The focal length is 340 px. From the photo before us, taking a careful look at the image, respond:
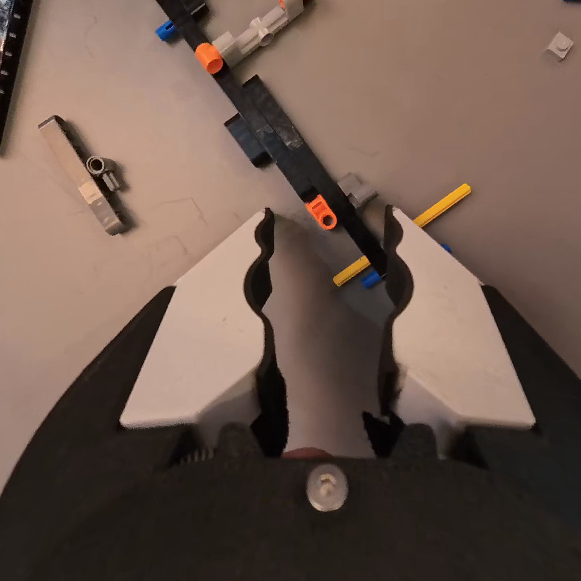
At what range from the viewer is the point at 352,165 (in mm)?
145

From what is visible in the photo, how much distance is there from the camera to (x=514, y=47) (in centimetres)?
12.6

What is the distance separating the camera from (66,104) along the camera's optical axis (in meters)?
0.154

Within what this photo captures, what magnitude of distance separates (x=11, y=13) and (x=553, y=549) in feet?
0.751

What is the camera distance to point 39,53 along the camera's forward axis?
5.93 inches

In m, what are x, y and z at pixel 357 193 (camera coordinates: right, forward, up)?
(0.027, 0.126, 0.038)

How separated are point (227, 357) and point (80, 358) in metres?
0.129

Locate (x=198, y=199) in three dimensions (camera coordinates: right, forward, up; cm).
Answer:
(-4.0, 15.6, 4.2)

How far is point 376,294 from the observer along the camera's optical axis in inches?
6.10

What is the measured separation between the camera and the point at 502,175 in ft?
0.453

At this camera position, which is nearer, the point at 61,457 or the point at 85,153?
the point at 61,457

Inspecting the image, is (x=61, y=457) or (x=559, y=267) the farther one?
(x=559, y=267)

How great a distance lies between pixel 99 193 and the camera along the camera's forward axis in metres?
0.153

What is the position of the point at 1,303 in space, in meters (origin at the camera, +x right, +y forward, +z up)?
(-0.129, 0.175, -0.004)

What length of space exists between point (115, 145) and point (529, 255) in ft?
0.630

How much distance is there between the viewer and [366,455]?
0.171 meters

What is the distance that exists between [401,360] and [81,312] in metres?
0.154

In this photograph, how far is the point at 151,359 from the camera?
79mm

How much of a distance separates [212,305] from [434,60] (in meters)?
0.138

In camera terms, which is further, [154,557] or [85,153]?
[85,153]

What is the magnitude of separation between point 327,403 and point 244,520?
0.121 metres
